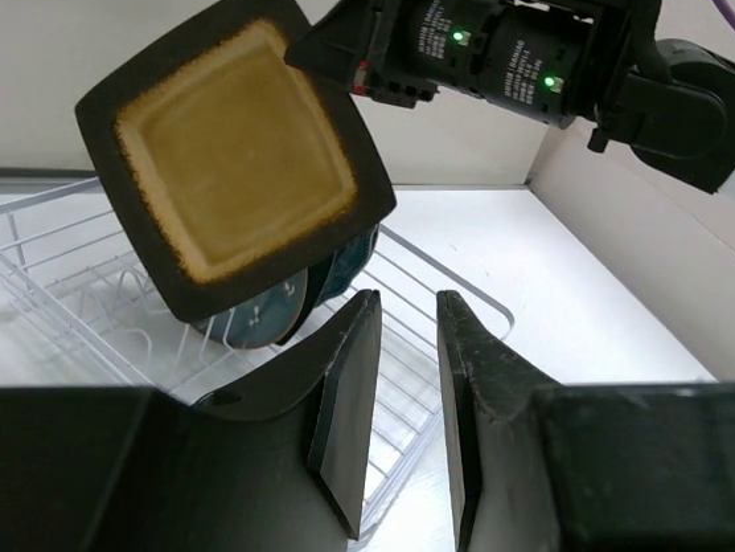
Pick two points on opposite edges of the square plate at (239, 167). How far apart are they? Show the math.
Physical span ≈ 19.1 cm
Opposite edges: (165, 34), (297, 271)
Apparent span = √((297 − 165)² + (271 − 34)²) = 271 px
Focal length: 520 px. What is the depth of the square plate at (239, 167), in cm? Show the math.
Distance from the camera = focal length × physical span / apparent span = 520 × 19.1 / 271 = 36.6 cm
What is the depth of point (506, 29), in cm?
26.6
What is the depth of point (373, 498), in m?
0.455
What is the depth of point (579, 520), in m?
0.029
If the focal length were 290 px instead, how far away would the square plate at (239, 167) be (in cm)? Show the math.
Distance from the camera = focal length × physical span / apparent span = 290 × 19.1 / 271 = 20.4 cm
